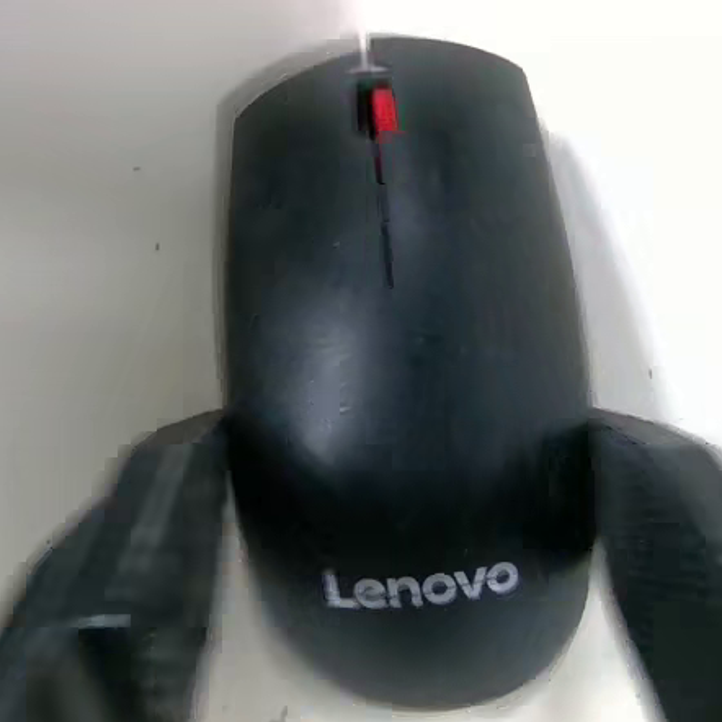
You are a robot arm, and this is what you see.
Prompt: check: width of the mouse < 3 inches?
A: Yes
B: No
Response: A

Prompt: For this image, determine the depth of the mouse.
A: 3.4 inches
B: 1.4 inches
C: 2.2 inches
Response: A

Prompt: I need the length of the mouse.
A: 1.7 inches
B: 2.6 inches
C: 4.0 inches
D: 1.1 inches
Response: C

